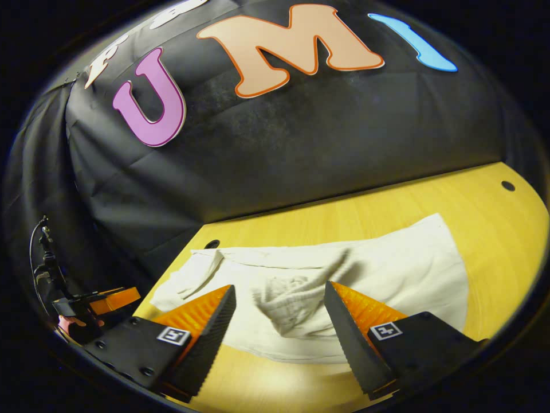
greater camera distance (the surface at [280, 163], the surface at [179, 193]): surface at [179, 193]
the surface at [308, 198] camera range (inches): 19.7
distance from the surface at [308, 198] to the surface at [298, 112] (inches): 10.2
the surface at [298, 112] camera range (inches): 14.1
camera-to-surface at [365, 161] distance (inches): 15.9
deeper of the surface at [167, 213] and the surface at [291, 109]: surface at [167, 213]
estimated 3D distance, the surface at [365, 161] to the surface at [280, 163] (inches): 8.5
